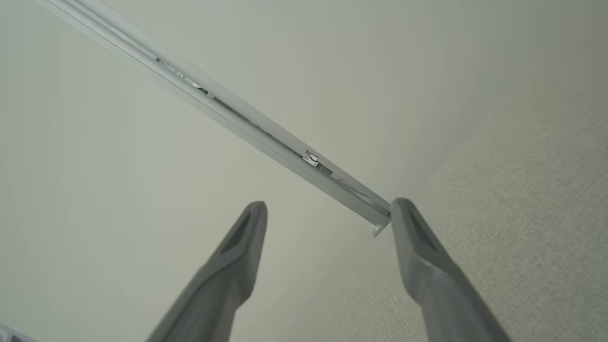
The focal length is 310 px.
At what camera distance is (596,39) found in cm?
29.6

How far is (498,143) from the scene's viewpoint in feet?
1.10

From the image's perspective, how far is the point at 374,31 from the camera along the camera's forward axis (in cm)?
61.1

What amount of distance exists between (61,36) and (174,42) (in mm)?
236

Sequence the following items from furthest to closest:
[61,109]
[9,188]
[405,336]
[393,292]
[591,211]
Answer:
[9,188]
[61,109]
[393,292]
[405,336]
[591,211]

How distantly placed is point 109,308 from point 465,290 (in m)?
1.11

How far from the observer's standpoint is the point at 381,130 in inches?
26.76

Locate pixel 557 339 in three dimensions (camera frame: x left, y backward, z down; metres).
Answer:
(-0.153, -0.169, 0.102)

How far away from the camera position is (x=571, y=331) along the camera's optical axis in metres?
0.17

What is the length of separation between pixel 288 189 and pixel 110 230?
1.587 ft

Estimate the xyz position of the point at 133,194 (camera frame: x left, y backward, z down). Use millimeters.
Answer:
(419, -785, 58)

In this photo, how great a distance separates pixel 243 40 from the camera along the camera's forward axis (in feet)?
2.12

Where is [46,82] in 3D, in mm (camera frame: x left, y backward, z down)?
(562, -705, -192)

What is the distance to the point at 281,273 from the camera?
83.2cm

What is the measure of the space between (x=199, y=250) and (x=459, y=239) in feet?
2.28

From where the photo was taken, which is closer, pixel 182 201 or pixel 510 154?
pixel 510 154

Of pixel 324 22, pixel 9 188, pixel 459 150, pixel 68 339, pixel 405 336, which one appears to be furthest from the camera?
pixel 68 339

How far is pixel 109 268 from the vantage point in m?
0.87

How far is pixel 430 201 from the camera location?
385 mm

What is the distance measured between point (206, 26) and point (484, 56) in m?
0.56

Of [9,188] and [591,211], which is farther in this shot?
[9,188]

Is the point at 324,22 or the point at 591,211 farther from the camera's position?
the point at 324,22

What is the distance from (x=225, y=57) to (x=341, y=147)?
0.31 m
